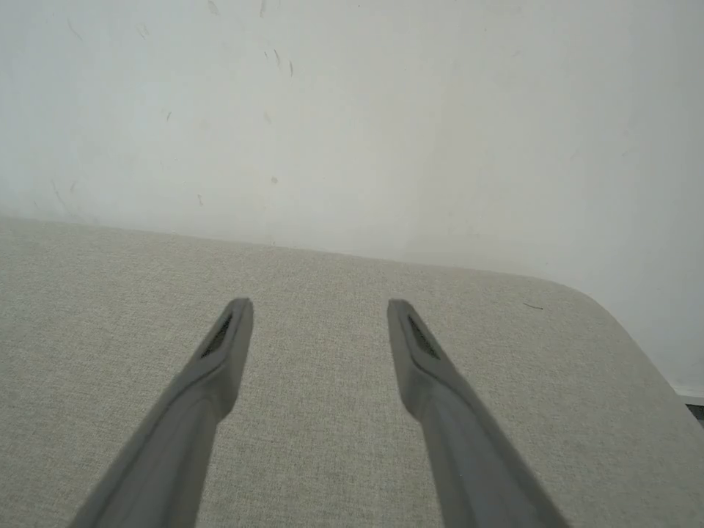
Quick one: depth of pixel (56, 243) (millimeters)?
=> Looks like 396mm.
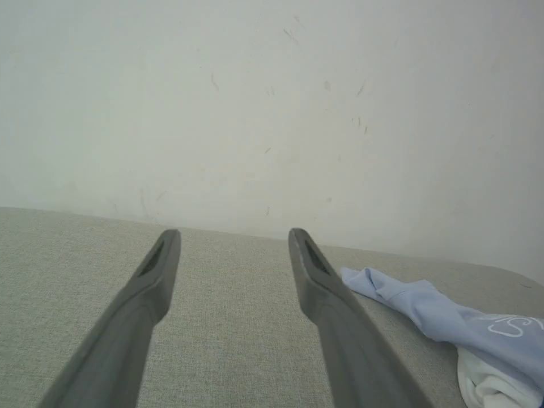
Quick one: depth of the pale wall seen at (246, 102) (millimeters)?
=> Looks like 500mm.
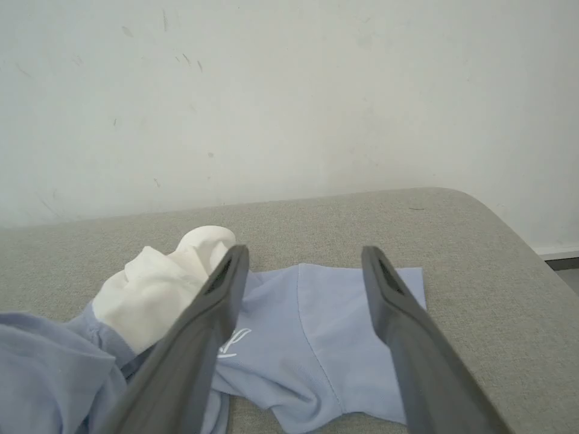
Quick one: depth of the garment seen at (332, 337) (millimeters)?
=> Looks like 241mm.
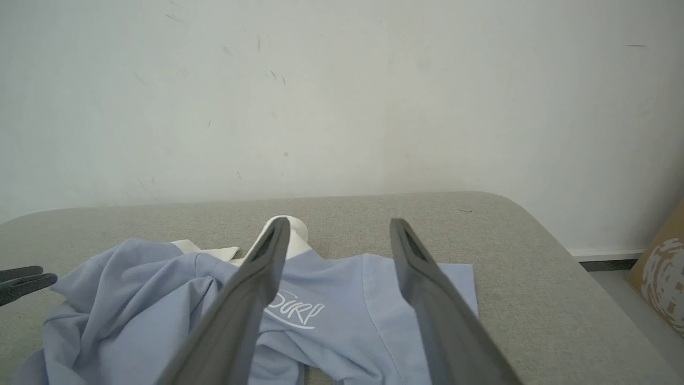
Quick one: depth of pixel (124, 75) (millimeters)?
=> Looks like 519mm.
